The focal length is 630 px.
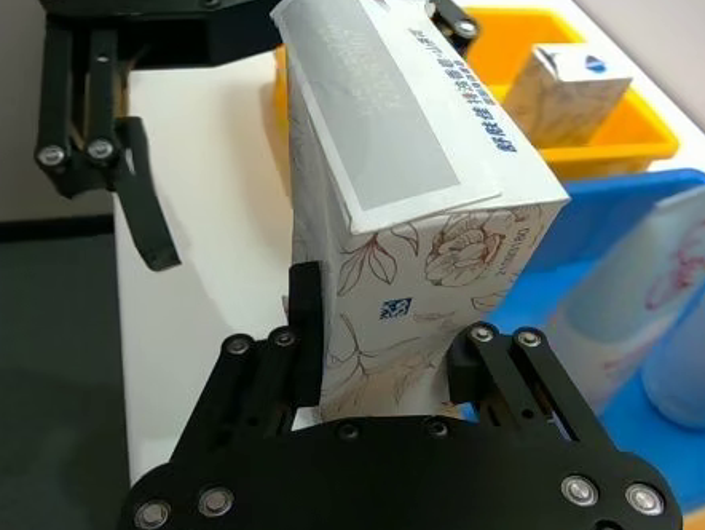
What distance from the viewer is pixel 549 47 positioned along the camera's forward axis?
0.393 m

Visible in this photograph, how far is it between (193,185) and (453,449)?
0.324 metres

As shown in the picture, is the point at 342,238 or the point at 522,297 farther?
the point at 522,297

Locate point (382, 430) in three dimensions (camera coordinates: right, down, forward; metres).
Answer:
(0.006, 0.032, 0.125)

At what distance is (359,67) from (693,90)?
55.1 centimetres

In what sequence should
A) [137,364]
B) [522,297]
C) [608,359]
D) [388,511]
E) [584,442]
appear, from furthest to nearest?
[522,297] → [137,364] → [608,359] → [584,442] → [388,511]

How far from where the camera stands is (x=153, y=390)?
0.313 metres

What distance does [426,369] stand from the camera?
0.162m

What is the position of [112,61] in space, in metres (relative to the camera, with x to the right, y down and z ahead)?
(-0.058, -0.049, 0.147)

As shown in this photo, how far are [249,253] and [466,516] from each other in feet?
0.932

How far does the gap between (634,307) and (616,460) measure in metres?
0.110

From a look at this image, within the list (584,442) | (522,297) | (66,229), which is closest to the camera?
(584,442)

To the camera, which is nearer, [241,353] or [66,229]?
[241,353]

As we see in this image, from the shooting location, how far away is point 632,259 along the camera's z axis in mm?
201

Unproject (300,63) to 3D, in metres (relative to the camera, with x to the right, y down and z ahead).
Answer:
(-0.012, -0.045, 0.137)

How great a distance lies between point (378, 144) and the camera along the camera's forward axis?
0.117m

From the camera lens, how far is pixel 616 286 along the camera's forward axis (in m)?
0.211

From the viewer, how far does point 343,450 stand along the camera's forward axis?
0.120 metres

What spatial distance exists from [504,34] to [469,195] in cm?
42.0

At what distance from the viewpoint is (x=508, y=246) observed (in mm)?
127

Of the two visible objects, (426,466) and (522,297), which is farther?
(522,297)

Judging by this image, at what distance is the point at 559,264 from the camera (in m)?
0.401

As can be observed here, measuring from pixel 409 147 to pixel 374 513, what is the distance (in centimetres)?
6.5
